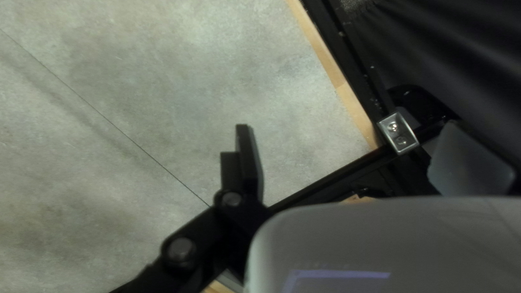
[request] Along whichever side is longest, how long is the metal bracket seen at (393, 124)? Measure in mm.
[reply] Taking its longest dimension, the metal bracket seen at (393, 124) measures about 34mm.
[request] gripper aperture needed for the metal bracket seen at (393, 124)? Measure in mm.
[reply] To grasp the metal bracket seen at (393, 124), the gripper must open about 21mm.
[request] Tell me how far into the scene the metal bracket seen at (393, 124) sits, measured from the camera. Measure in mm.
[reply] Relative to the camera, the metal bracket seen at (393, 124) sits at a depth of 282mm.
